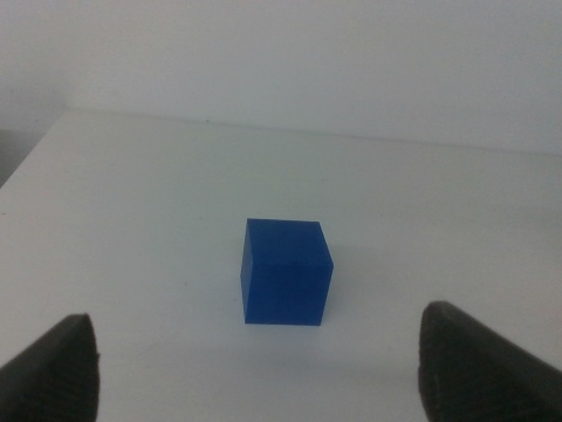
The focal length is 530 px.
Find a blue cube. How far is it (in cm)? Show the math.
Position in the image: (283, 272)
Opposite edges: (284, 324), (289, 221)
Span in pixels = sqrt((289 - 284)**2 + (324 - 221)**2) = 103 px
Actual span ~ 6.7 cm
Depth = focal length * actual span / span in pixels = 530 * 6.7 / 103 = 34.5 cm
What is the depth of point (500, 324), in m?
0.366
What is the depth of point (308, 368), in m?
0.318
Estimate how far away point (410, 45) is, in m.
0.580
